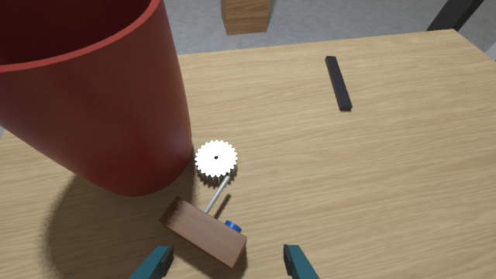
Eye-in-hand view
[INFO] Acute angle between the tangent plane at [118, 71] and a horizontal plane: 90 deg
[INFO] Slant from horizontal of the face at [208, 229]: 0 deg
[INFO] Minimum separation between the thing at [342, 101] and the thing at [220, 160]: 16 cm
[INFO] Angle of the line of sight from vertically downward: 34 deg
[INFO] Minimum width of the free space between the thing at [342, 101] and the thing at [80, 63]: 19 cm
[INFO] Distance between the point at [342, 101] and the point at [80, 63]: 29 cm
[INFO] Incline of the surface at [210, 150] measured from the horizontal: 0 deg
